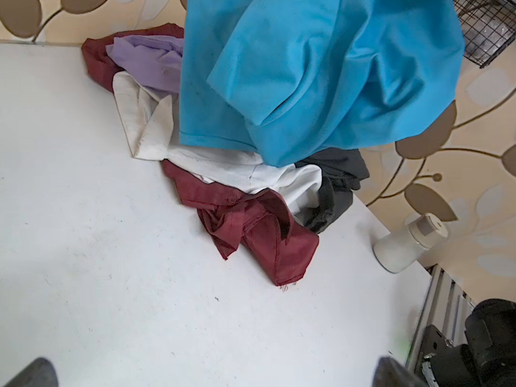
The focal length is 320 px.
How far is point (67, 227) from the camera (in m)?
0.348
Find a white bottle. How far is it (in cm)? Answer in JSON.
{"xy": [409, 240], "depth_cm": 56.1}
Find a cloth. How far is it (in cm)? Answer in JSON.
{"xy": [319, 57], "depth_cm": 31.4}
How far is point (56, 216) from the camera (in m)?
0.349
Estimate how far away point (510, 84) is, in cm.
57.1
